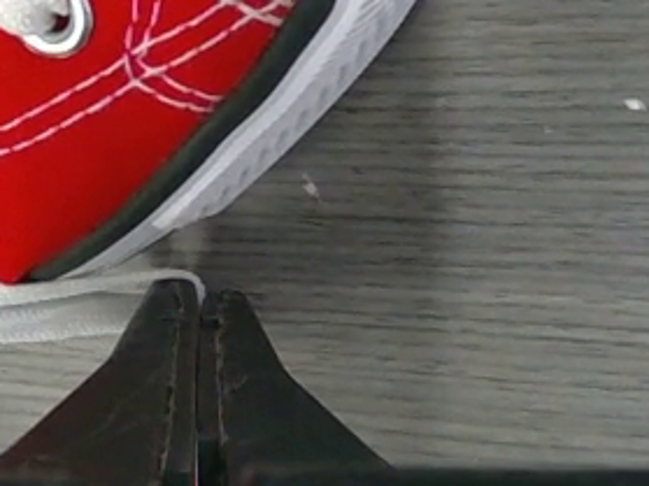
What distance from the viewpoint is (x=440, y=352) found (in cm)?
15.1

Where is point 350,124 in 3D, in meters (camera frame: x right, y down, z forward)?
(0.003, -0.017, 0.144)

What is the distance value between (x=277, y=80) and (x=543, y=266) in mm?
53

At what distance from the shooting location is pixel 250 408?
9.8cm

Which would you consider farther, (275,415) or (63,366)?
(63,366)

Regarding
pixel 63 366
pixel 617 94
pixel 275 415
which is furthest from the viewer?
pixel 63 366

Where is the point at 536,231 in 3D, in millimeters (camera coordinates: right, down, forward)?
(29, -2, 143)

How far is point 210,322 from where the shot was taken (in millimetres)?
129

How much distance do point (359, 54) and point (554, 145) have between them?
1.47 inches

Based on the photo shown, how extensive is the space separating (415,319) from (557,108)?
1.44 inches

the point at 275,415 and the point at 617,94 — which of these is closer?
the point at 275,415

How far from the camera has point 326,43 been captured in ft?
0.36

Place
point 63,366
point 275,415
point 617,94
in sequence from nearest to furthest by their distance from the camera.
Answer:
1. point 275,415
2. point 617,94
3. point 63,366

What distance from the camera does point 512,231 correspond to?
0.14 m

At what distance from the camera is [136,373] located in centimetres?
10.7

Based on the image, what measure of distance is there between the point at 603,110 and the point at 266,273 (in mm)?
53

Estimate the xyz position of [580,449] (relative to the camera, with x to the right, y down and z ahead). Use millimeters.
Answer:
(36, 30, 151)

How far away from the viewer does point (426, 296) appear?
0.15m

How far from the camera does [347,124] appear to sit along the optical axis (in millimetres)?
144

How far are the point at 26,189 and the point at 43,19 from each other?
0.074 feet

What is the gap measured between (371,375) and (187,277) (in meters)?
0.03

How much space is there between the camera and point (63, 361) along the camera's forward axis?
164mm
